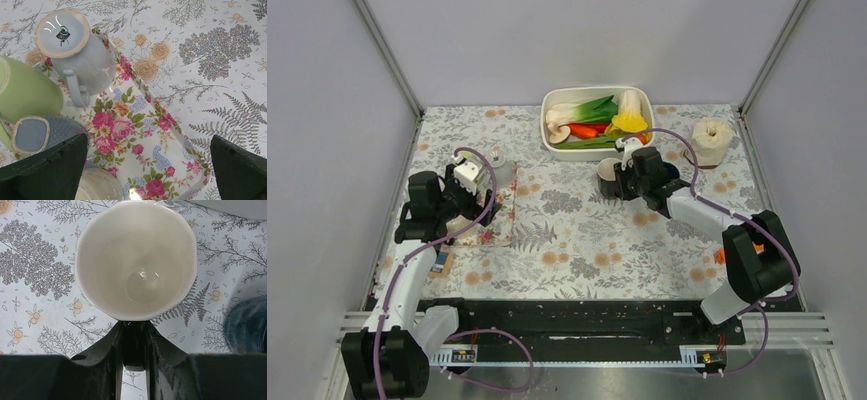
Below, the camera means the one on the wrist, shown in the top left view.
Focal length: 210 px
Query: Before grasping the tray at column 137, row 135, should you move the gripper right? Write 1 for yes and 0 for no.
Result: 0
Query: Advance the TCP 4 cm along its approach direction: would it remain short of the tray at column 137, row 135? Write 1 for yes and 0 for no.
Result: 1
